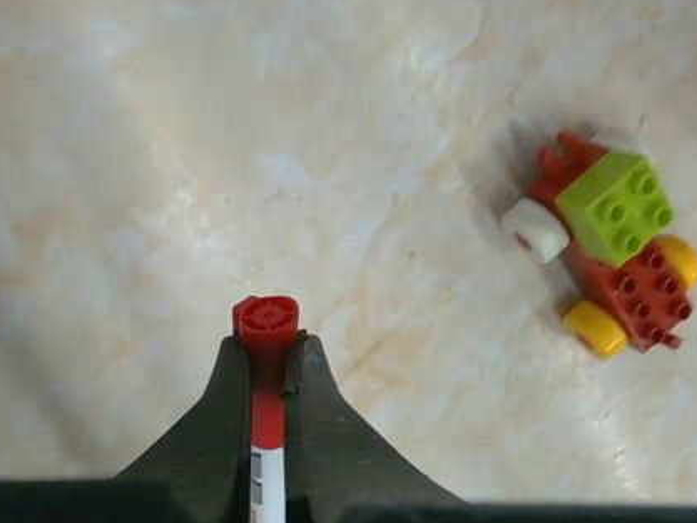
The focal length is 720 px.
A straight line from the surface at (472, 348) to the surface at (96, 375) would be 16.7 centimetres long.
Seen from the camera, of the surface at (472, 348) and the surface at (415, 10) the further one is the surface at (472, 348).
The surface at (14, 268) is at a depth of 25.1 centimetres.
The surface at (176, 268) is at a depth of 27.3 centimetres.
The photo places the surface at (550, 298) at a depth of 34.5 centimetres.
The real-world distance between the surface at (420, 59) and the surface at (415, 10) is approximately 1.8 centimetres.
